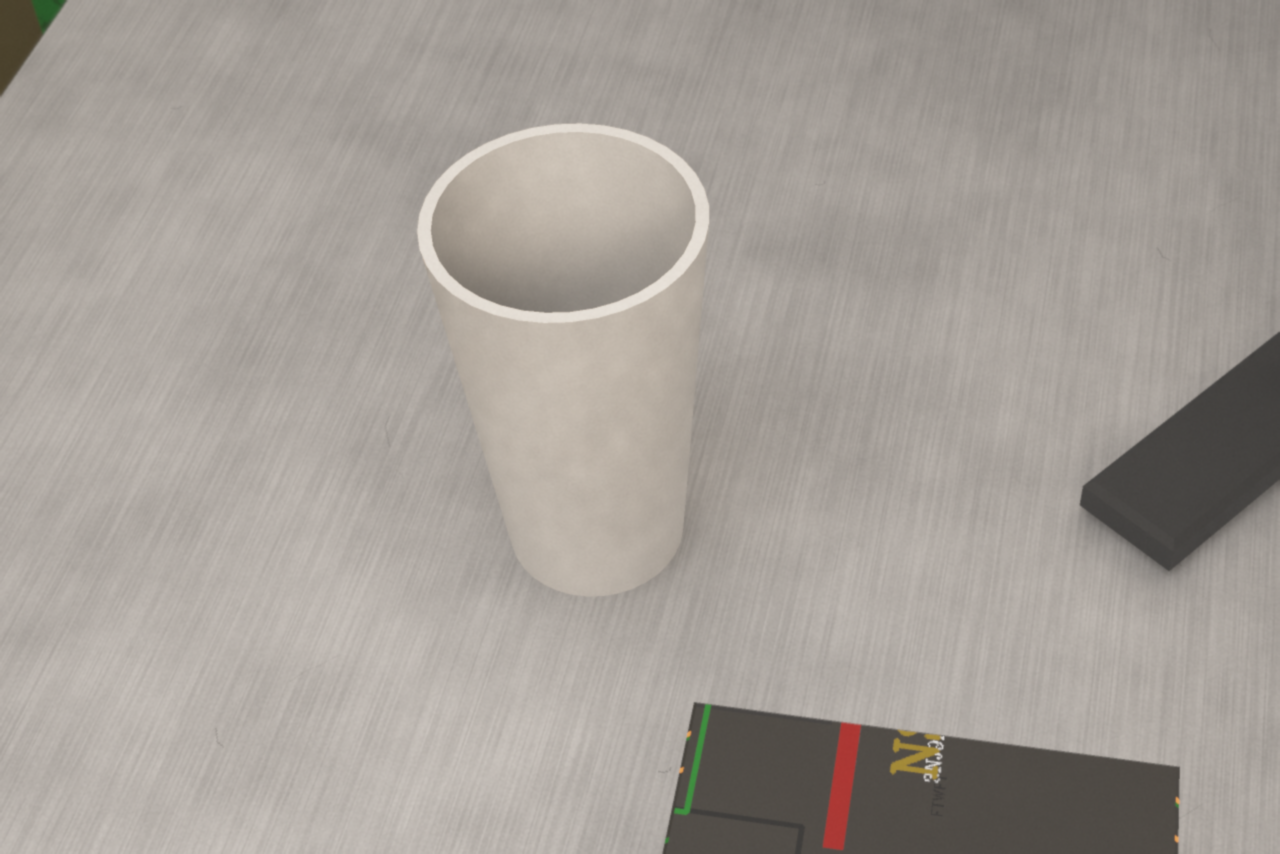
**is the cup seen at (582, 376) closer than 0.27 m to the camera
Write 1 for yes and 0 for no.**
0

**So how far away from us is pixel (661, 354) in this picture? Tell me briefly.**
About 0.452 m from the camera.

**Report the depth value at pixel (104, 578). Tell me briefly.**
I'd say 0.532 m.

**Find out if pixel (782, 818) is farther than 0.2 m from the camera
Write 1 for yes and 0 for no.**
1

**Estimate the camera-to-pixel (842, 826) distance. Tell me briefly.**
It's roughly 0.401 m from the lens.

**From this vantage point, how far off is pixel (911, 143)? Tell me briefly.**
I'd estimate 0.632 m.

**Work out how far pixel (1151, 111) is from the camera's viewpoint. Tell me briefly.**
Somewhere near 0.636 m.

